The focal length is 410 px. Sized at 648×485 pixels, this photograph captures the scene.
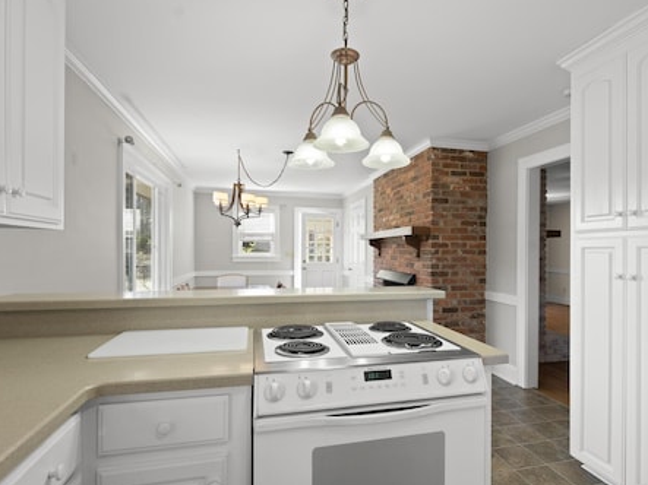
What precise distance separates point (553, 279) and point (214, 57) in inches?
315

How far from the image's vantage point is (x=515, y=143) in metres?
3.61

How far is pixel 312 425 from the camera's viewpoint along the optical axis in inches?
50.9

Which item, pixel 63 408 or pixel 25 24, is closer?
pixel 63 408

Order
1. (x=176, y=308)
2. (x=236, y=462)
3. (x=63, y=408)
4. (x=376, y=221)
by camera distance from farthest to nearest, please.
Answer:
1. (x=376, y=221)
2. (x=176, y=308)
3. (x=236, y=462)
4. (x=63, y=408)

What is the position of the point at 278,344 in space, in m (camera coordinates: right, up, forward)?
(-0.18, -0.41, 1.63)

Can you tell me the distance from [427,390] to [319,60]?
1.85 meters

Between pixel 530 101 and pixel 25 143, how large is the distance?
2988mm

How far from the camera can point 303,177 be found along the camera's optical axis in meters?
5.94

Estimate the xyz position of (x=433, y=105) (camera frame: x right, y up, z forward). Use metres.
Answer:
(0.83, 1.02, 3.01)

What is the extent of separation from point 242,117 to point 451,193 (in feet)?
6.73

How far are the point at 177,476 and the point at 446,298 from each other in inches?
121

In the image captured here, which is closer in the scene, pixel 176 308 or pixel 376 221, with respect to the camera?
pixel 176 308

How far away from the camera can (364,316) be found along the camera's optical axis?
6.77 ft

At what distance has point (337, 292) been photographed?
2013 millimetres

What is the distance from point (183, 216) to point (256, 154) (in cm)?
202

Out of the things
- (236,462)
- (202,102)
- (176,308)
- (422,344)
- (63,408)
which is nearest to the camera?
(63,408)

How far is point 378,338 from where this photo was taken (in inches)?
67.7

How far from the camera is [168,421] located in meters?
1.23

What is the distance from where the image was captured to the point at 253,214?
7233 millimetres

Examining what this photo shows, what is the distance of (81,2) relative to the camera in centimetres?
186

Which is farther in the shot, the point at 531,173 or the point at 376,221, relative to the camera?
the point at 376,221

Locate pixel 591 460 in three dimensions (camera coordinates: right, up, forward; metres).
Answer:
(1.46, -1.19, 2.13)
